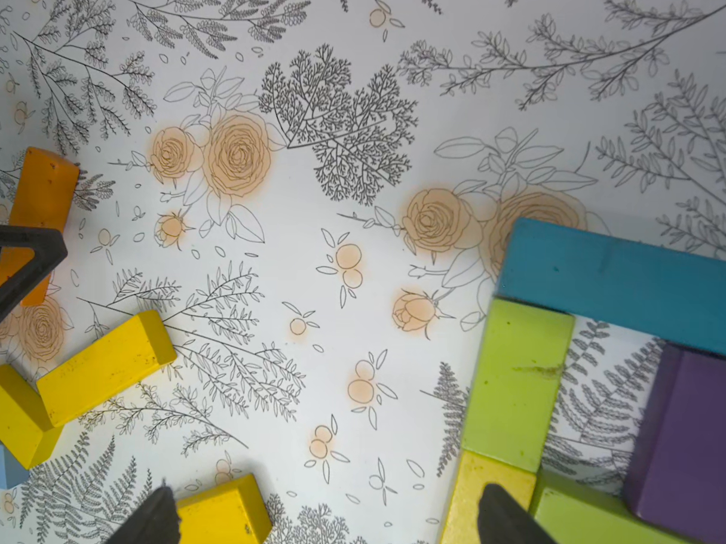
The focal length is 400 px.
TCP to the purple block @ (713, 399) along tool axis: 4.5 cm
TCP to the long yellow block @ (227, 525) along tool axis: 6.8 cm
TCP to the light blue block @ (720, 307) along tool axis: 5.7 cm
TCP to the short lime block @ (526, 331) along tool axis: 6.9 cm
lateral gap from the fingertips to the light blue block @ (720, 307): 13.5 cm to the right
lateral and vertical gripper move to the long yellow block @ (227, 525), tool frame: 4.9 cm to the left and 10.9 cm down
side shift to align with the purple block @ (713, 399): 13.4 cm to the right
